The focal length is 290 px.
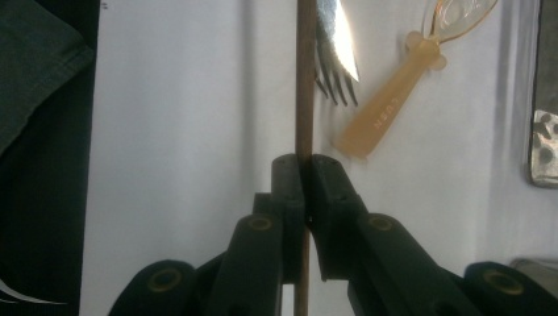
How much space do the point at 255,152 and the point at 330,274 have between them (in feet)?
0.279

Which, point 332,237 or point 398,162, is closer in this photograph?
point 332,237

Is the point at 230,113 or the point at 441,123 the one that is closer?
the point at 230,113

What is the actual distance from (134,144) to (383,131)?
4.89 inches

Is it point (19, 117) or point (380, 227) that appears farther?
point (19, 117)

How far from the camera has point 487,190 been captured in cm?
17.4

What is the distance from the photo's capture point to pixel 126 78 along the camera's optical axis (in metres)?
0.138

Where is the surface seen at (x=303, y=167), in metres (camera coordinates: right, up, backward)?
(0.008, -0.003, -0.092)

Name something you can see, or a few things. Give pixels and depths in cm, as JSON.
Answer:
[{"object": "thin brown stick", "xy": [304, 79], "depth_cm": 8.6}]

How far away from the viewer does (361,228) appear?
0.067 m

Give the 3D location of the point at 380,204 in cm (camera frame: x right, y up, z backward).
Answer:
(5.8, -2.6, -16.2)

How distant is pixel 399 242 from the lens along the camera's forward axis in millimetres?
62

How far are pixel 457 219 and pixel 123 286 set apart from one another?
0.188 meters

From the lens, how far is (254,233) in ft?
0.210

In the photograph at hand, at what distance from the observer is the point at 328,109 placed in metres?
0.156

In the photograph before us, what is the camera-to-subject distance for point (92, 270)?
136mm

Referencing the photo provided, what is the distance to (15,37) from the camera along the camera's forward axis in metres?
0.180

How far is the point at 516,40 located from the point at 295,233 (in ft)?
0.658
